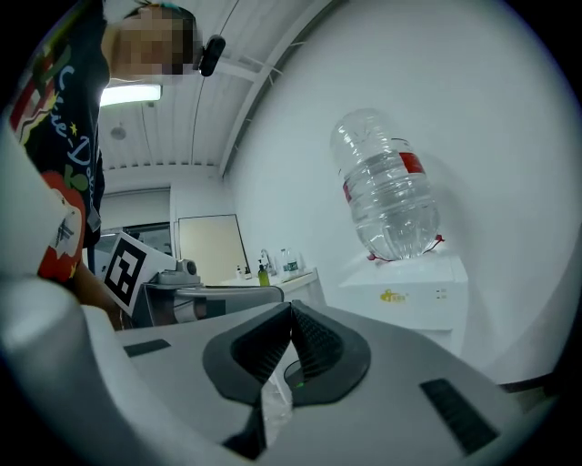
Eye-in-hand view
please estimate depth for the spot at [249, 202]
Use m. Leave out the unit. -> 1.62
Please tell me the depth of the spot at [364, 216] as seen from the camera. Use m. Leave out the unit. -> 0.34
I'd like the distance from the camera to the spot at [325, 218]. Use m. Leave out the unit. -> 0.78
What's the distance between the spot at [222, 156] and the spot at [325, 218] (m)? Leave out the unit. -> 2.43
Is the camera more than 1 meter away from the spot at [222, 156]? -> Yes.
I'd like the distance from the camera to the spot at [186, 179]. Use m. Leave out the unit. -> 2.02
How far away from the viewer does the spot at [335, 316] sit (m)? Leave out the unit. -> 0.08
